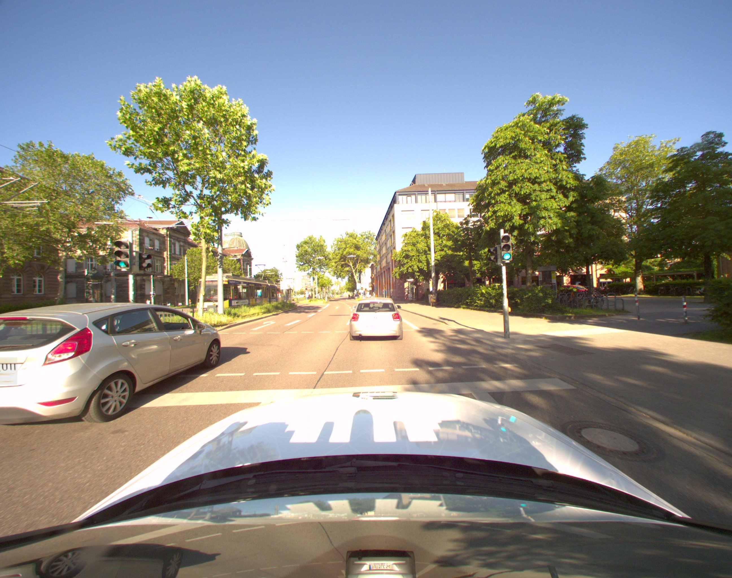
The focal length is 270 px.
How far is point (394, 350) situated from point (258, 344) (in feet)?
14.9

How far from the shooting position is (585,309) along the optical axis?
1358 centimetres

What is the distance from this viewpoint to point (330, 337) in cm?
1028

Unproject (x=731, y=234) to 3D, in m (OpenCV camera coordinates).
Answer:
(18.77, -2.70, 14.29)

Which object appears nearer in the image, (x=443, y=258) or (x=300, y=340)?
(x=300, y=340)

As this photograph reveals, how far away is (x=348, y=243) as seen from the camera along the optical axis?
73.7m

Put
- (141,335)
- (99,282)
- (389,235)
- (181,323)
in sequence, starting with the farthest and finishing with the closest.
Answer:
(389,235) → (99,282) → (181,323) → (141,335)

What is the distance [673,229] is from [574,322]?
1250cm

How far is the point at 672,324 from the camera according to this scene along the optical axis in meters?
8.97

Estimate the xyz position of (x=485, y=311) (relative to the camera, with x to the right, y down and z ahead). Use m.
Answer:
(7.55, 1.59, 18.13)

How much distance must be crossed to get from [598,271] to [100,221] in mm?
74025

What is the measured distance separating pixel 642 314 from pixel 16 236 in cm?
4549

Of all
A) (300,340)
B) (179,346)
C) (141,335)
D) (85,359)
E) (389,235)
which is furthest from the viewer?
(389,235)

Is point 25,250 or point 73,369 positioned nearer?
point 73,369

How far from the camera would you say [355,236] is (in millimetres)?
72776

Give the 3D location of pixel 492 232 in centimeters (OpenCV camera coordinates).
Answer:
(734, -324, 1653)

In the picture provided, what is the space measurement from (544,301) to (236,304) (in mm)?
22894

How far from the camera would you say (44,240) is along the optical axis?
28.8 m

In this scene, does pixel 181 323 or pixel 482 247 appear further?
pixel 482 247

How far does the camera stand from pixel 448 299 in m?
25.4

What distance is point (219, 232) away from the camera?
15990mm

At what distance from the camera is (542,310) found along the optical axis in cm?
1340

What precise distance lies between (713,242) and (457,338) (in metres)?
16.6
